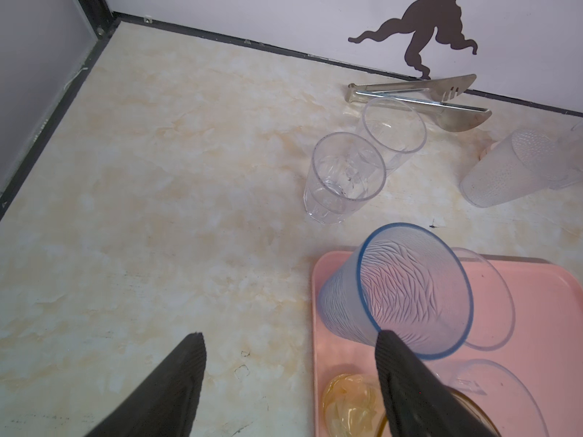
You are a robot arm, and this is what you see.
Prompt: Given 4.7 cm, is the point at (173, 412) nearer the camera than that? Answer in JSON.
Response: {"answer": false}

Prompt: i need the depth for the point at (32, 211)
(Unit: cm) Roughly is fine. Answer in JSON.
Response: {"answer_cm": 28}

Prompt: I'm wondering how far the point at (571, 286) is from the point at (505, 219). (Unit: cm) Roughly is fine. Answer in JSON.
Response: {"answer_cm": 11}

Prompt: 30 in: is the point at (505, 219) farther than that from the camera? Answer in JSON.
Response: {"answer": false}

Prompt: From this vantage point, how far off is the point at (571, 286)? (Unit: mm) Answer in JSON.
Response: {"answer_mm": 348}

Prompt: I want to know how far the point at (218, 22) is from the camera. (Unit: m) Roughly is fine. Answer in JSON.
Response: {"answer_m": 0.44}

